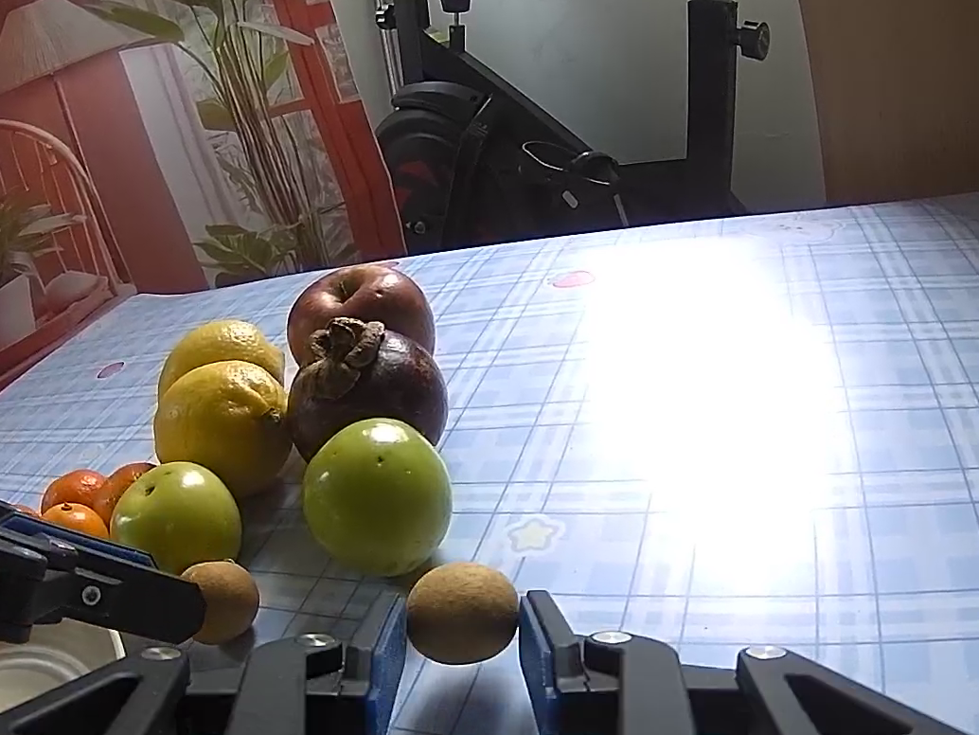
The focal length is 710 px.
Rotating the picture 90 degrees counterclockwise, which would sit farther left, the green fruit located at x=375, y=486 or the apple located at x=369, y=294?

the apple

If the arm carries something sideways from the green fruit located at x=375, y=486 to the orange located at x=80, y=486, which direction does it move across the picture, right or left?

left

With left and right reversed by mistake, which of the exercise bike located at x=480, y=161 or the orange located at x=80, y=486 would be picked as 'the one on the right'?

the orange

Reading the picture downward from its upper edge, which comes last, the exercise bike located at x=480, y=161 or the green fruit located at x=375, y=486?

the green fruit

